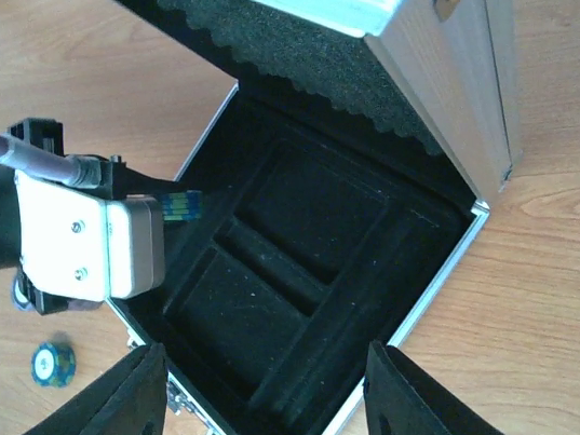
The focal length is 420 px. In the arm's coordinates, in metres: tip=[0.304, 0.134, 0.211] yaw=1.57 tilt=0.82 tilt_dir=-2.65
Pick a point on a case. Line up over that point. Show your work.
Case: pixel (350, 166)
Spot straight below the gripper: (412, 342)
Error right in the picture ≈ -0.028 m
Error up in the picture ≈ 0.116 m
Picture right, in the arm's axes = (cos(yaw), sin(yaw)) = (cos(1.57), sin(1.57)) = (0.001, 1.000)
Picture up, in the arm's axes = (-sin(yaw), cos(yaw)) = (-1.000, 0.001)
Move = error right × picture right + error up × picture up = -0.028 × (0.001, 1.000) + 0.116 × (-1.000, 0.001) = (-0.116, -0.028) m
Goal = tip + move = (0.304, 0.134) + (-0.116, -0.028) = (0.188, 0.106) m
Distance to move = √((-0.116)² + (-0.028)²) = 0.119 m
Already lined up (within 0.02 m)? 0.119 ≥ 0.02, so no
